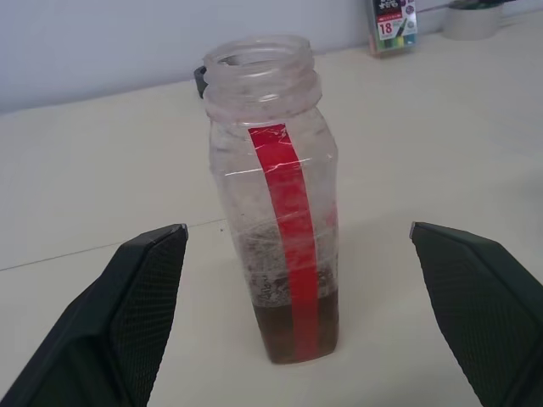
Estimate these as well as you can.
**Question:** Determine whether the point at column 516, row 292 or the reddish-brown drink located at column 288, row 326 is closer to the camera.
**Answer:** point at column 516, row 292

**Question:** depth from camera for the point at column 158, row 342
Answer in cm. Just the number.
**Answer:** 7.7

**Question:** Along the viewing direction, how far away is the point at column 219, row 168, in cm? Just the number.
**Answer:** 11.9

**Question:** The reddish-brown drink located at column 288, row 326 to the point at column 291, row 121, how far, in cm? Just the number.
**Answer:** 9.3

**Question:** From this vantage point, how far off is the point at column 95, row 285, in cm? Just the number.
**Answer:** 6.5

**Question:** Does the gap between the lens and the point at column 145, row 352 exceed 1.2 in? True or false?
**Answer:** true

